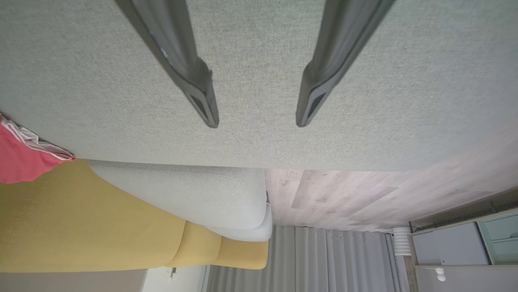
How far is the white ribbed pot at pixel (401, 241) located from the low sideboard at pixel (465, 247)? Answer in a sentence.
They're about 41 inches apart.
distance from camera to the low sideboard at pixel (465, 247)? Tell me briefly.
Estimated at 60 inches.
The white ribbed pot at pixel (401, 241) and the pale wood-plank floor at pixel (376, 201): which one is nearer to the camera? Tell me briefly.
the pale wood-plank floor
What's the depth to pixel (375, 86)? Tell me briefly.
Depth: 8 inches.
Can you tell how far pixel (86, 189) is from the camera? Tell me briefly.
27 inches from the camera.
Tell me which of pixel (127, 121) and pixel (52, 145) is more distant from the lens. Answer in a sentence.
That's pixel (52, 145).
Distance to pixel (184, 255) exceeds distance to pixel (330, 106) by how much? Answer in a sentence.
It's 52 inches deeper.
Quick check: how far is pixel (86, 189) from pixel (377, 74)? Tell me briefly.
Around 37 inches, point to point.
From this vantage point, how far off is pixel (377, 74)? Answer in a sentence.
That's 7 inches.
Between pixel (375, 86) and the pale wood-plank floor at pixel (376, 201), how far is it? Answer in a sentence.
It comes to 76 inches.
